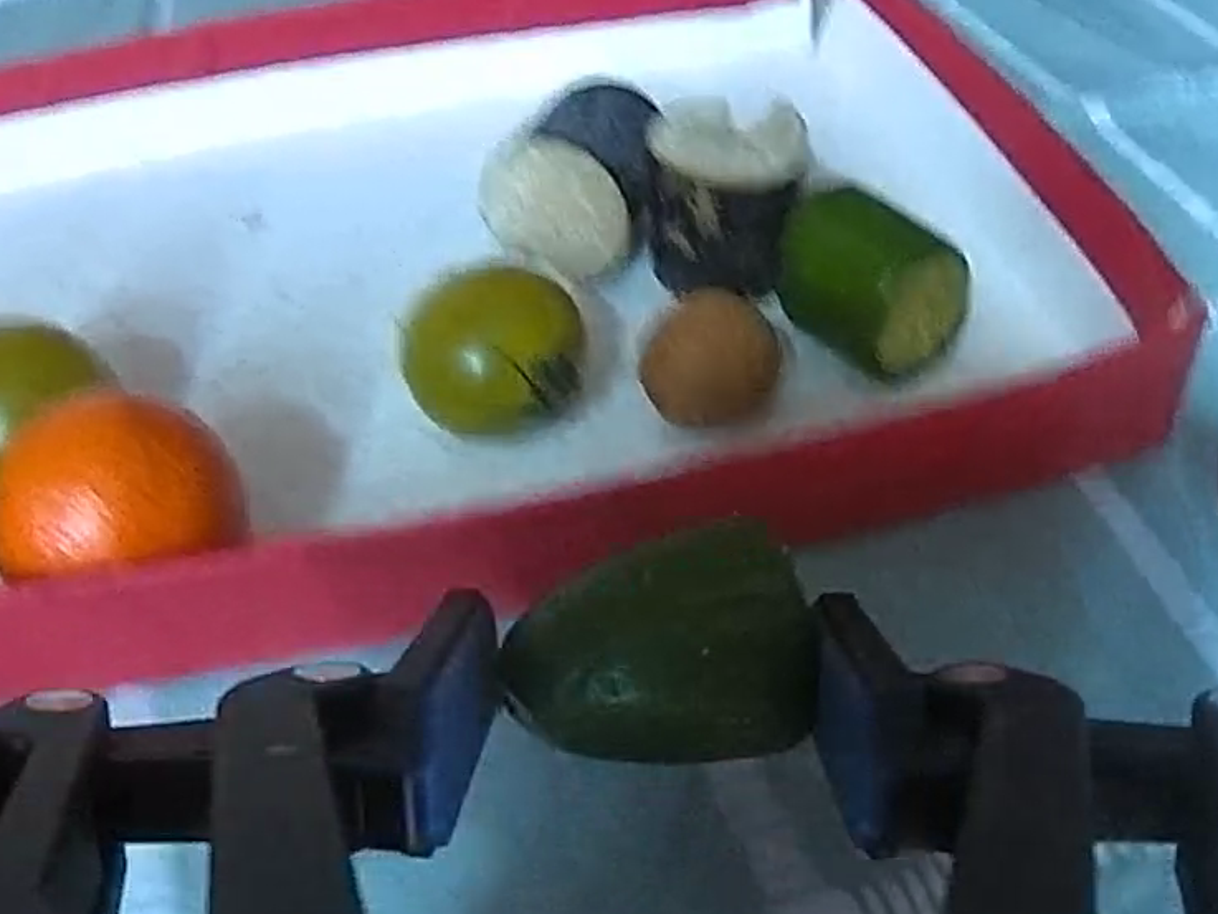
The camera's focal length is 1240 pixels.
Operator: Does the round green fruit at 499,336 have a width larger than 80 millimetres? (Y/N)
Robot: N
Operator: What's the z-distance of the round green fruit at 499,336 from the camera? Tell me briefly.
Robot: About 216 millimetres.
